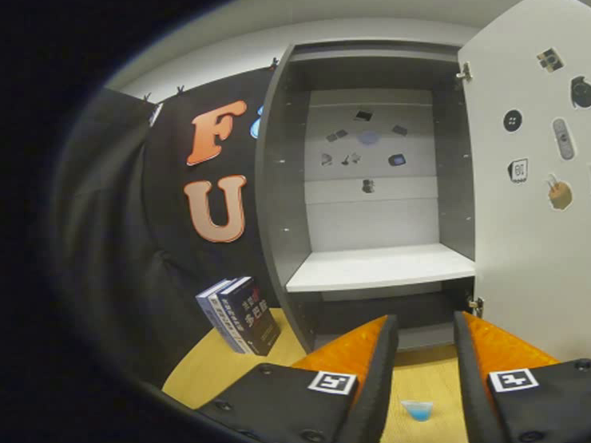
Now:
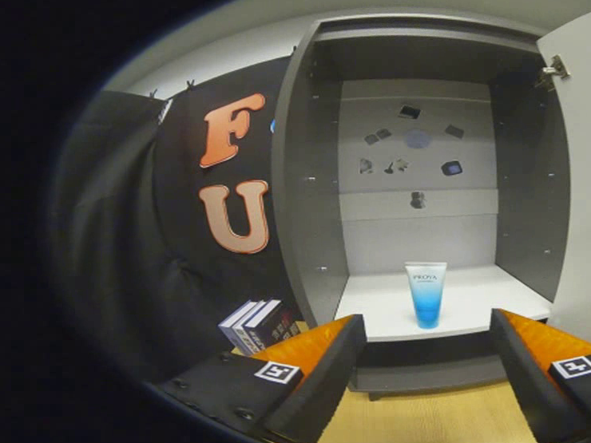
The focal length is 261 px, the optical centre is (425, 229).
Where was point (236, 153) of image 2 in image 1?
[219, 152]
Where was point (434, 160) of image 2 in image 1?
[382, 154]
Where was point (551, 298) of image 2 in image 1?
[473, 258]
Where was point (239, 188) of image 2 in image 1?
[221, 183]
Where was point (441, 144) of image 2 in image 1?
[388, 140]
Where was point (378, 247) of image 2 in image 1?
[335, 226]
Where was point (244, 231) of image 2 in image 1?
[223, 221]
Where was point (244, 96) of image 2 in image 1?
[229, 103]
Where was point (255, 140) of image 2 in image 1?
[236, 141]
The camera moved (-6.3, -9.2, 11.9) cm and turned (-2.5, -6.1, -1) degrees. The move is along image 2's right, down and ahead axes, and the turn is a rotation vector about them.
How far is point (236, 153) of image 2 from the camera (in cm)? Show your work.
Match in image 1: (219, 152)
Lens distortion: too large to triangulate
Depth ≈ 71.1 cm
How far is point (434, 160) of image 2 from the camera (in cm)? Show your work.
Match in image 1: (382, 154)
Lens distortion: too large to triangulate
Depth ≈ 56.9 cm
